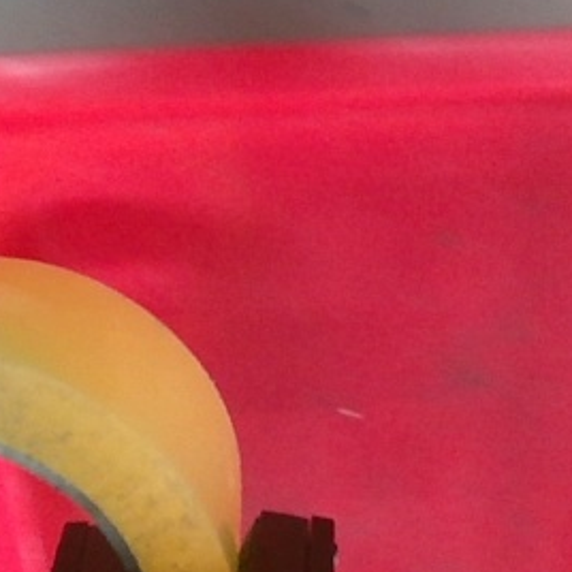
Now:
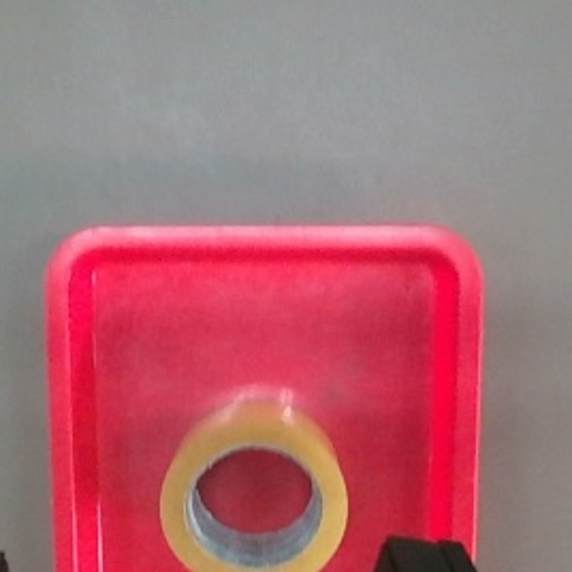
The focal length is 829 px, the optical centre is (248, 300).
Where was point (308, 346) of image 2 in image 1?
[423, 287]
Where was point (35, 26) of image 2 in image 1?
out of view
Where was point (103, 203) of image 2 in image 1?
out of view
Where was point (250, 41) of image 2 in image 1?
out of view
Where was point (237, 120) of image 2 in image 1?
out of view
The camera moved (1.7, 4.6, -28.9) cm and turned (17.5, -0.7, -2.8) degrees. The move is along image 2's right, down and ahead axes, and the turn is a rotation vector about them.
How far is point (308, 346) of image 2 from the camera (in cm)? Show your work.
Match in image 1: (423, 287)
Lens distortion: small
With the camera's turn undone = (423, 287) rotated by (-17.5, 0.7, 2.8) degrees = (436, 557)
Shift in y = 557 - 346 = 211 px
Pixels from centre = 557 - 300 = 257 px
Depth = (focal length · move down - pixels from centre · move ahead) / shift = (829 · 4.6 - 257 · (-28.9)) / 211 = (3813.4 - (-7427.3)) / 211 = 11240.7 / 211 = 53.3 cm
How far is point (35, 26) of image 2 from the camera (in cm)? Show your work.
Match in image 1: out of view, so can't triangulate
Depth ≈ 51.8 cm
